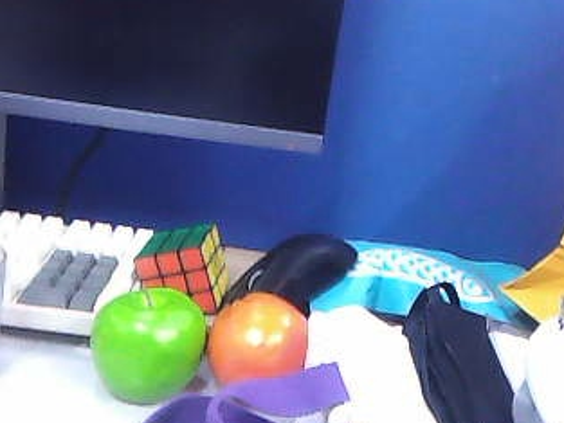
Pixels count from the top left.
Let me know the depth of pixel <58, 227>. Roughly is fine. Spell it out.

seventy-four centimetres

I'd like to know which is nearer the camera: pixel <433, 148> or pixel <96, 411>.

pixel <96, 411>

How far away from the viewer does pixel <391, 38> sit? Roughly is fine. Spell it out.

seventy-six centimetres

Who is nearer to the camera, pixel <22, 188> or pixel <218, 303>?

pixel <218, 303>

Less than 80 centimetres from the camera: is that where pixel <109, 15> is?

yes

